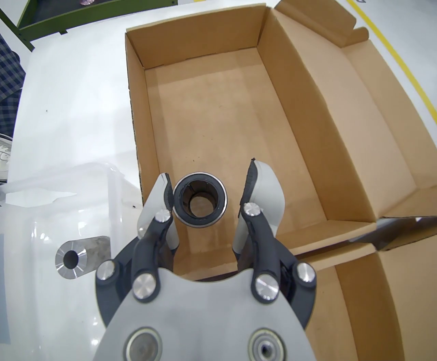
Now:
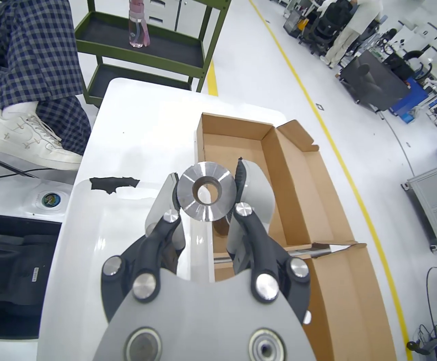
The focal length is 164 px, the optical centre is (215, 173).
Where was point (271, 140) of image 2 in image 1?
[271, 37]
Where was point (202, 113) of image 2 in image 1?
[127, 31]
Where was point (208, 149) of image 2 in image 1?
[163, 93]
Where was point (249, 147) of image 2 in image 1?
[236, 65]
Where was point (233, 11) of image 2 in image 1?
out of view
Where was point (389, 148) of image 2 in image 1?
out of view
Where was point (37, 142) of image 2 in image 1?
out of view
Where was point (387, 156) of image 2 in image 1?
out of view
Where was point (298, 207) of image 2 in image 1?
[341, 149]
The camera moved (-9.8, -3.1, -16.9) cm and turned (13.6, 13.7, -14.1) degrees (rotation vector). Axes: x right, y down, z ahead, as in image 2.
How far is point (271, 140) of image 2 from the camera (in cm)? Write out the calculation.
Match in image 1: (271, 37)
Lens distortion: too large to triangulate
Depth ≈ 46.3 cm
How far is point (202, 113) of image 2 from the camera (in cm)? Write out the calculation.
Match in image 1: (127, 31)
Lens distortion: too large to triangulate
Depth ≈ 39.9 cm
